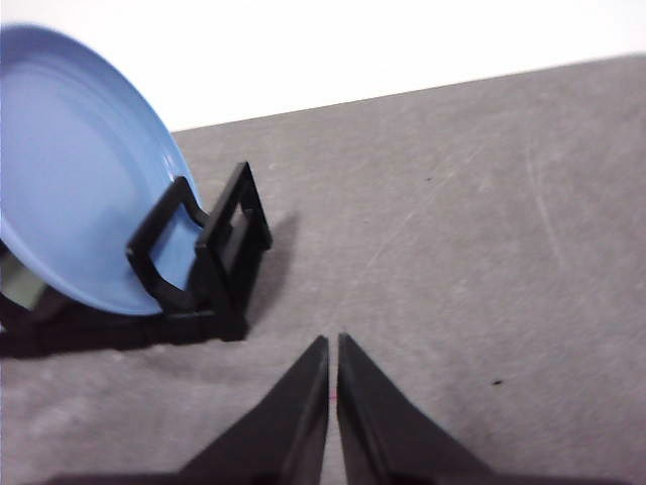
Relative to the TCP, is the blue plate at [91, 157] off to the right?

No

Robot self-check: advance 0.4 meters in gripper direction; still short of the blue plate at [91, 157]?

No

